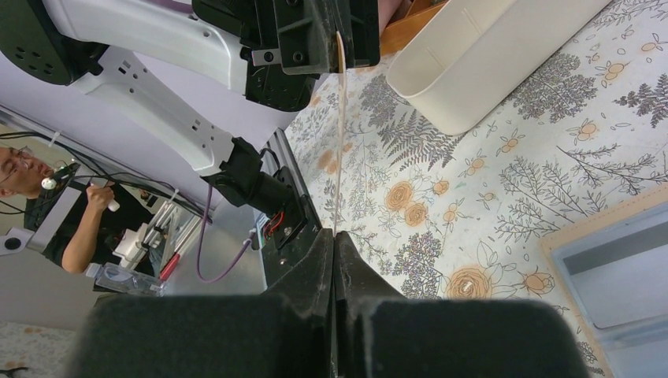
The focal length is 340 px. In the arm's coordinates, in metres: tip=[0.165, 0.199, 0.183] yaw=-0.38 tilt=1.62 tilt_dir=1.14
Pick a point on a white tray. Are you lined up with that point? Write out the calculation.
White tray: pixel (488, 39)
Going straight down, the gripper lands at: (519, 339)
Offset right in the picture ~ 0.090 m (measured in the arm's xy plane; from this camera angle, the point appears left of the landing spot)
Offset up in the picture ~ 0.221 m
Picture right, in the arm's axes = (cos(yaw), sin(yaw)) = (cos(-0.38), sin(-0.38)) = (0.929, -0.371)
Picture up, in the arm's axes = (-sin(yaw), cos(yaw)) = (0.371, 0.929)
Move = offset right * picture right + offset up * picture up = 0.090 * (0.929, -0.371) + 0.221 * (0.371, 0.929) = (0.166, 0.172) m
Target = tip + move = (0.165, 0.199) + (0.166, 0.172) = (0.331, 0.371) m
Length of the move = sqrt(0.166**2 + 0.172**2) = 0.239 m
Lined up (within 0.02 m)? 0.239 >= 0.02, so no
